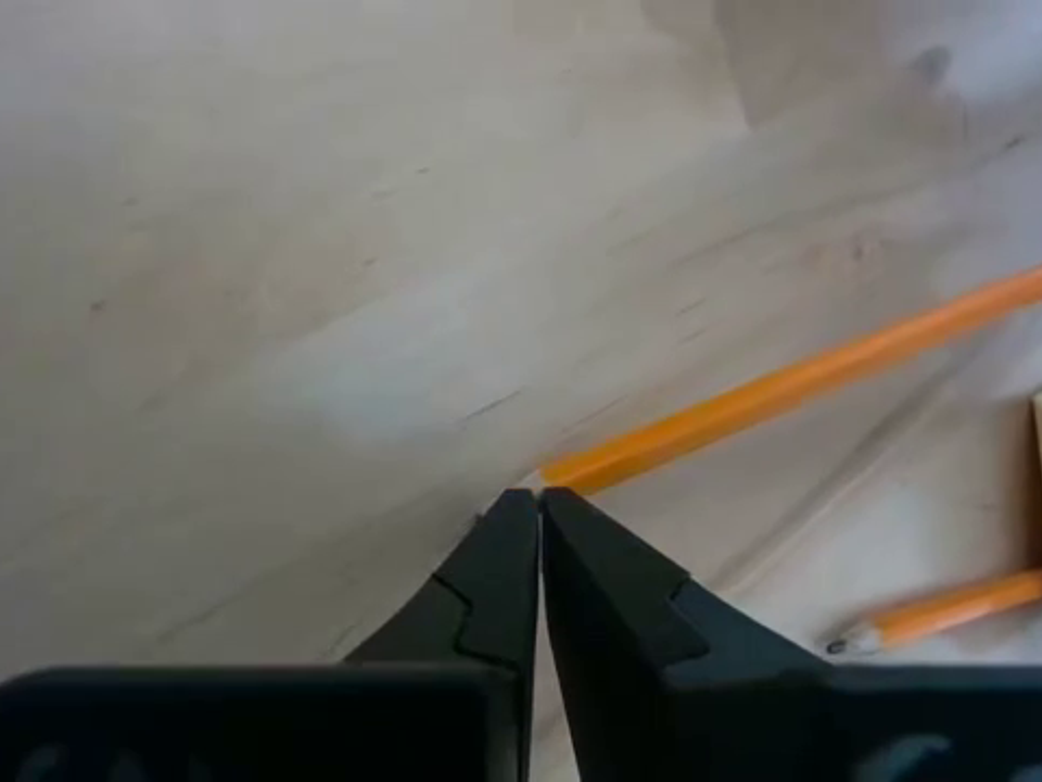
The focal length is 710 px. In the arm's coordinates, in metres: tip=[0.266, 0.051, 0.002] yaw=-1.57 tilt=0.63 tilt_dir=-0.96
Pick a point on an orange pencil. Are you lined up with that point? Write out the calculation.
Orange pencil: at (565, 465)
Where the gripper would land if it went straight down: (524, 516)
Gap right in the picture ≈ 0.007 m
Gap up in the picture ≈ 0.008 m
Picture right, in the arm's axes = (cos(yaw), sin(yaw)) = (cos(-1.57), sin(-1.57)) = (0.001, -1.000)
Picture up, in the arm's axes = (-sin(yaw), cos(yaw)) = (1.000, 0.001)
Move = gap right · picture right + gap up · picture up = 0.007 · (0.001, -1.000) + 0.008 · (1.000, 0.001) = (0.008, -0.007) m
Goal = tip + move = (0.266, 0.051) + (0.008, -0.007) = (0.274, 0.044) m
Length of the move = √(0.008² + (-0.007)²) = 0.011 m
Lined up (within 0.02 m)? 0.011 < 0.02, so yes
